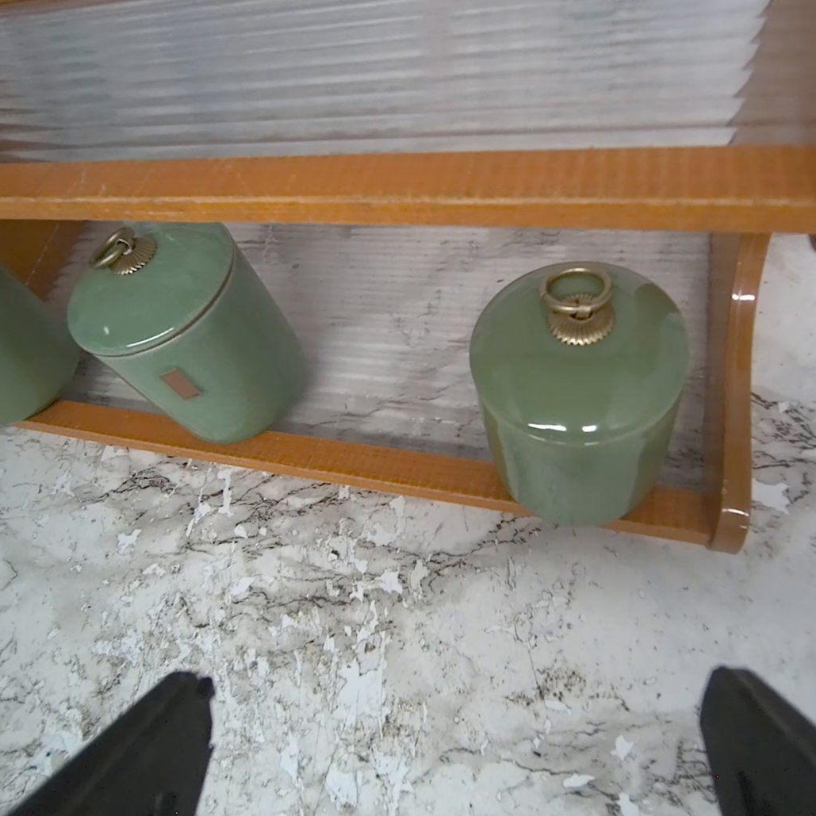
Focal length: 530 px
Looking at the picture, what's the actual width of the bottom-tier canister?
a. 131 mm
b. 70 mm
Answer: b
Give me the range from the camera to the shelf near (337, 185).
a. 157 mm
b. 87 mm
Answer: a
